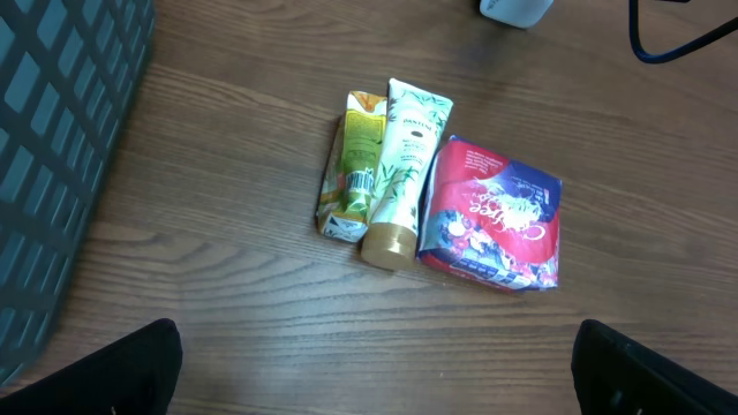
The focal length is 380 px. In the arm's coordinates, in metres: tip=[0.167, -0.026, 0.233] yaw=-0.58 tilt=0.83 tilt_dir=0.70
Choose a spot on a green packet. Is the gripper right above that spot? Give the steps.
Green packet: pixel (344, 203)
Spot straight below the gripper: (283, 336)
Gap right in the picture ≈ 0.036 m
Gap up in the picture ≈ 0.105 m
Picture right, in the arm's axes = (cos(yaw), sin(yaw)) = (cos(-0.58), sin(-0.58)) = (0.836, -0.548)
Picture up, in the arm's axes = (-sin(yaw), cos(yaw)) = (0.548, 0.836)
Move = gap right * picture right + gap up * picture up = 0.036 * (0.836, -0.548) + 0.105 * (0.548, 0.836) = (0.088, 0.068) m
New position = tip + move = (0.167, -0.026) + (0.088, 0.068) = (0.255, 0.042) m
Distance to move = sqrt(0.088^2 + 0.068^2) = 0.111 m
Lined up (within 0.02 m)? 0.111 >= 0.02, so no
